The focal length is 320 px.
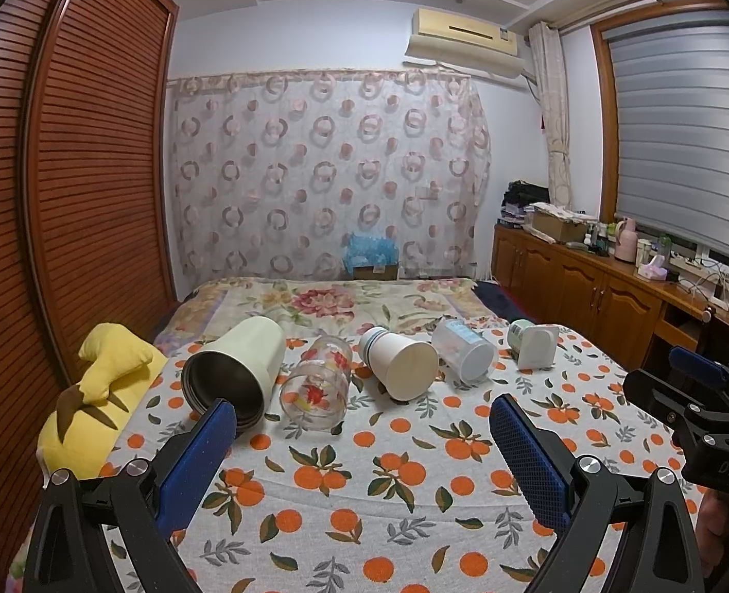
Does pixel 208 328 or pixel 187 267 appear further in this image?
pixel 187 267

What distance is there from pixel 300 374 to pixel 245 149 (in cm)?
208.8

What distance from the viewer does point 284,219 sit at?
6.938 feet

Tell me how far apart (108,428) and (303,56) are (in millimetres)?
2339

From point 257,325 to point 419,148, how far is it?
81.96 inches

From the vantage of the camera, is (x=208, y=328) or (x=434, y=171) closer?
(x=208, y=328)

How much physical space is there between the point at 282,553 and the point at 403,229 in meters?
2.214

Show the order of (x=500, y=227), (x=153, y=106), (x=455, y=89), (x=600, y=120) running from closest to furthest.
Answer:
(x=153, y=106)
(x=600, y=120)
(x=455, y=89)
(x=500, y=227)

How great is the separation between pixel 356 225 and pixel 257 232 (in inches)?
27.62

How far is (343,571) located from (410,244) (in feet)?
7.306

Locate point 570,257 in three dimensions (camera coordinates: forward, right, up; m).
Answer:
(1.499, 1.155, 0.231)

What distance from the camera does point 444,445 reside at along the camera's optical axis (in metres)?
0.274

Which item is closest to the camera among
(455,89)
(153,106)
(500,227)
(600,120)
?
(153,106)

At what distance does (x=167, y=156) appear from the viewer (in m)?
1.794

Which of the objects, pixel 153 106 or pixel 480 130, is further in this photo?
pixel 480 130

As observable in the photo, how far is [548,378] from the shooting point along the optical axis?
1.213 feet

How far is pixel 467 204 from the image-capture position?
2.196 metres

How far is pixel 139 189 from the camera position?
0.918m

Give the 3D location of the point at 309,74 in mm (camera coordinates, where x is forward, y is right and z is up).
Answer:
(1780, -374, 1536)

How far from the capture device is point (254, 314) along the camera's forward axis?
1.170 m

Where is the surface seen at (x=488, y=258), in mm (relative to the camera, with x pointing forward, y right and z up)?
(2402, 998, 308)

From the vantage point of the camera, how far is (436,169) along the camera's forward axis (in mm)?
2107

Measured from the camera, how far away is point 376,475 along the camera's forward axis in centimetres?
24.1
